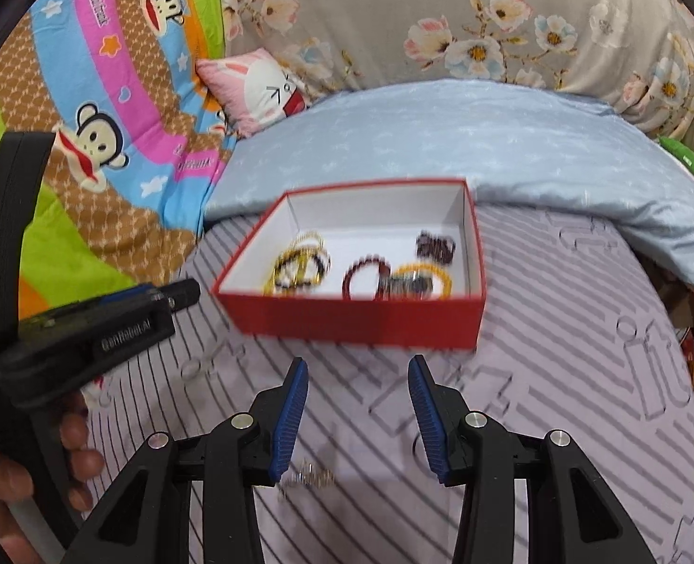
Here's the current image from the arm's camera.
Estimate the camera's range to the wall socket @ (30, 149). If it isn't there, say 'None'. None
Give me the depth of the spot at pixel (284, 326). 25.3 centimeters
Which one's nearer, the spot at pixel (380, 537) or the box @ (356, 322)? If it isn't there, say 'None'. the spot at pixel (380, 537)
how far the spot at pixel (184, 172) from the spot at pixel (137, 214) 17.1 centimeters
